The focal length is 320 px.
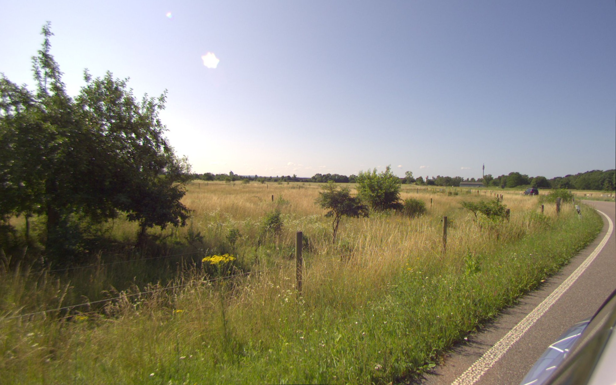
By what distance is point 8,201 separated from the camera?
7991 millimetres

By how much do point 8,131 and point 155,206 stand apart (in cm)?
362

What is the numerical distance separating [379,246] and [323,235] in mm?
2292

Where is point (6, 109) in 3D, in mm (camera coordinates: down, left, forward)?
(-2088, 8083, 8671)

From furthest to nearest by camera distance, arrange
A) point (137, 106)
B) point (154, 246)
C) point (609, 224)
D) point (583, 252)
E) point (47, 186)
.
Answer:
point (609, 224) → point (154, 246) → point (137, 106) → point (47, 186) → point (583, 252)

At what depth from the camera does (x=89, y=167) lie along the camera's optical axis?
807 centimetres

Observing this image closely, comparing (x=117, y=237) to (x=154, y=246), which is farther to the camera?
(x=117, y=237)

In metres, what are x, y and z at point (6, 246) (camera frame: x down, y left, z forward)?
(1.50, 8.06, 8.64)

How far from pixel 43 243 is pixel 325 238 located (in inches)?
358

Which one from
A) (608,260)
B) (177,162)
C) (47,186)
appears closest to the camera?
(608,260)

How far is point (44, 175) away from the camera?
7.89m

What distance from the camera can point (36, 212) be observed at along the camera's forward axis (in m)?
10.6

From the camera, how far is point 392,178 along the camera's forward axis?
947 inches

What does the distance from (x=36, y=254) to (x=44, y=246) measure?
2.12 meters

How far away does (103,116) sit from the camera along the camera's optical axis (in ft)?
30.1

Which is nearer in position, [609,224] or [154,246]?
[154,246]

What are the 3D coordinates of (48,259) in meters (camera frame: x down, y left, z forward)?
(1.65, 6.21, 7.75)

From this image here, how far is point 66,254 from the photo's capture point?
8061 mm

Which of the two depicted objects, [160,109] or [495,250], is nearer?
[495,250]

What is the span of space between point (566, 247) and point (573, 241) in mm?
1017

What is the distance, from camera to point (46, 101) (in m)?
9.10

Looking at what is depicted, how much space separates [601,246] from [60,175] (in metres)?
14.4

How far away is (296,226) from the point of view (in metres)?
14.3
